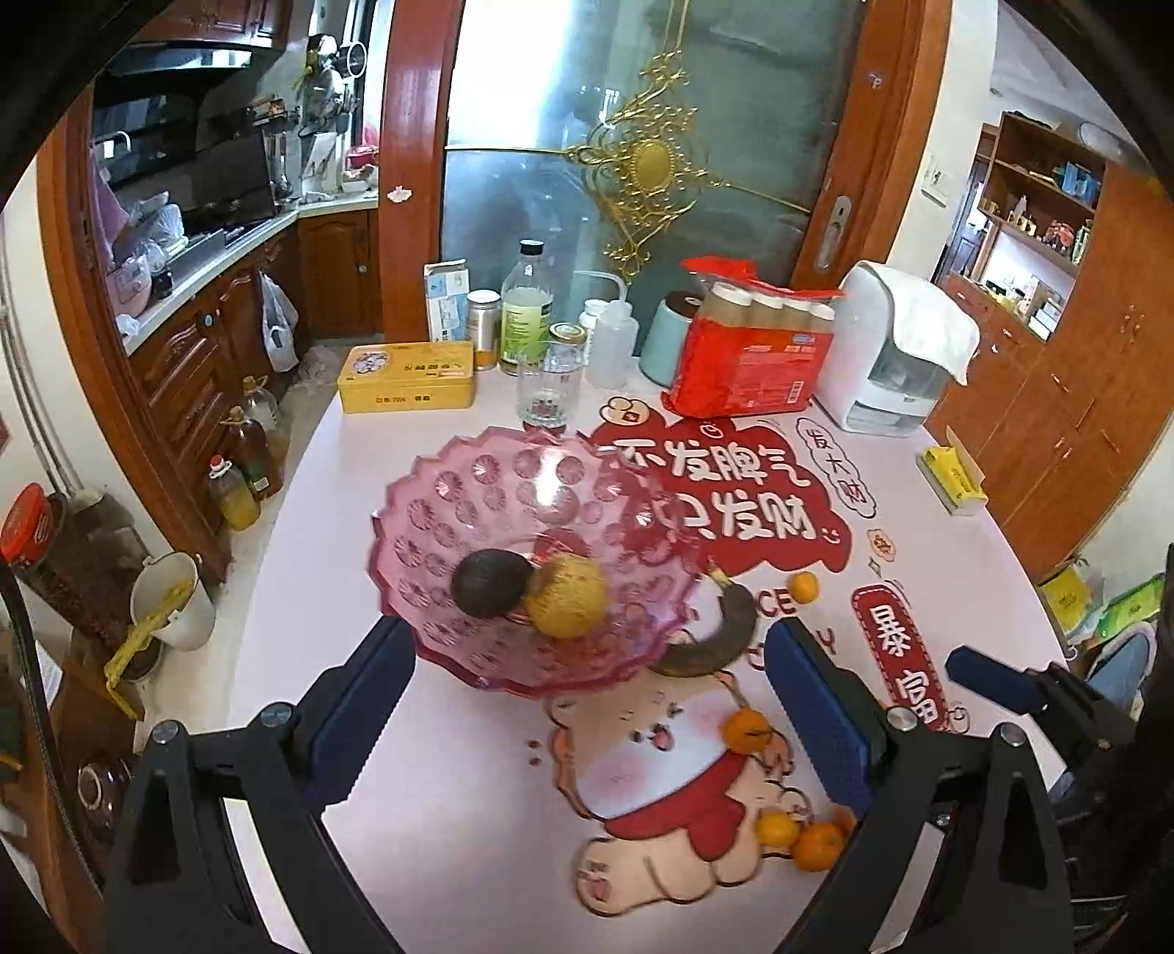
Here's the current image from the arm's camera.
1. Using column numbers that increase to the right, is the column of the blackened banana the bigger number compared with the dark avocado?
yes
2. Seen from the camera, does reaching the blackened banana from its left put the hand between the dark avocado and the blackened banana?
yes
